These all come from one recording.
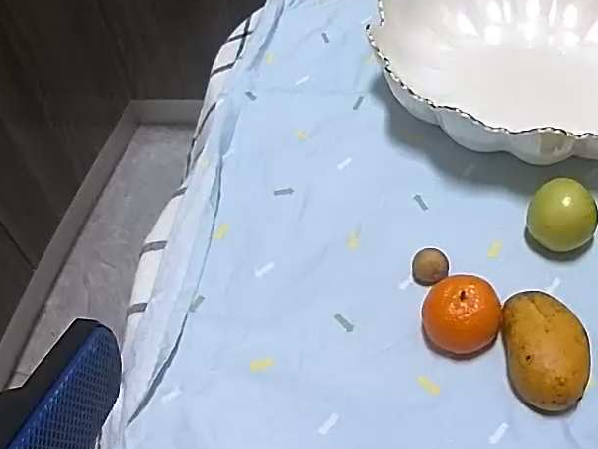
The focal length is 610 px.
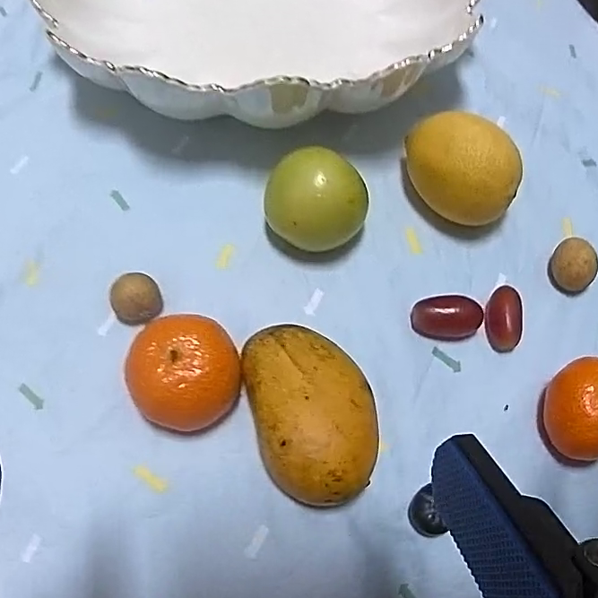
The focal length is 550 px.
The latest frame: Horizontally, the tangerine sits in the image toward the left.
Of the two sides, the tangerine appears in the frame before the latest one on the right.
